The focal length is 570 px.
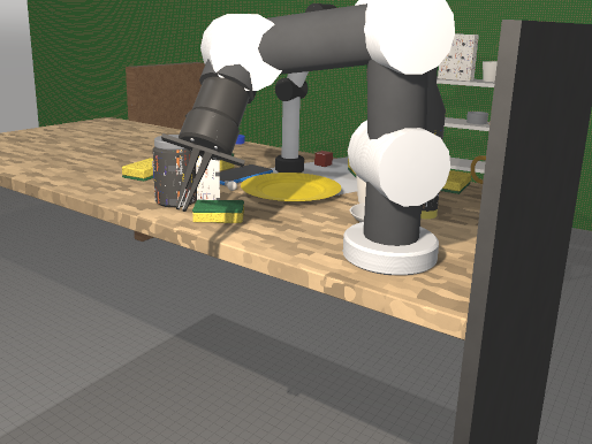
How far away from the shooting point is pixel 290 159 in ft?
4.315

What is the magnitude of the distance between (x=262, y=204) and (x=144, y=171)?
11.69 inches

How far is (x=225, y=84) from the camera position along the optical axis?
2.588ft

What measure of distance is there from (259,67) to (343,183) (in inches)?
19.85

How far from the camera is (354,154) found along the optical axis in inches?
33.32

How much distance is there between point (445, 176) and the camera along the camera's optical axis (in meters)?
0.796

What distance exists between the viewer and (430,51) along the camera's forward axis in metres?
0.726

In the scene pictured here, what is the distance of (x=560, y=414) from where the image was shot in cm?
198.8

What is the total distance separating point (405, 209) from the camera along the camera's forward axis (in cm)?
81.8

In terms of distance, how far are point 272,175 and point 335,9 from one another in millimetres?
538

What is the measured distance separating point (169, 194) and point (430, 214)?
0.485m

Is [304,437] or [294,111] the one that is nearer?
[294,111]

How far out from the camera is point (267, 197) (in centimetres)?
111.3

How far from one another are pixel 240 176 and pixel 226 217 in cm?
27.7

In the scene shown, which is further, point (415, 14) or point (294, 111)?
point (294, 111)

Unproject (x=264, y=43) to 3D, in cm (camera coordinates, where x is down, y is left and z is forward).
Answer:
(-25.4, 4.5, 78.9)

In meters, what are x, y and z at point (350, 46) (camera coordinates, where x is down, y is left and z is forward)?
(-0.238, -0.074, 0.755)

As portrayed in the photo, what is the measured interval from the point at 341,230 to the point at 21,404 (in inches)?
60.12

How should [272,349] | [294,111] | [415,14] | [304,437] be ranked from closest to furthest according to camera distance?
[415,14]
[294,111]
[304,437]
[272,349]

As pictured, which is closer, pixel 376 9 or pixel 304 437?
pixel 376 9

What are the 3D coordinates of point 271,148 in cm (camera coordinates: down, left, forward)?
(-20.4, 6.9, 157.0)

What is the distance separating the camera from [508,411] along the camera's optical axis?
96.1 centimetres

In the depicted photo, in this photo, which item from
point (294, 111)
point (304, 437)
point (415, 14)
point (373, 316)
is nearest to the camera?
point (415, 14)
